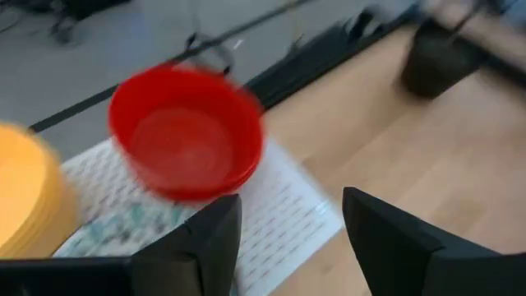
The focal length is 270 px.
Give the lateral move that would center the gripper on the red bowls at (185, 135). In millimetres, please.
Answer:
left by 84 mm
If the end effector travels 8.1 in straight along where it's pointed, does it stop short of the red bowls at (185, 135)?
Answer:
no
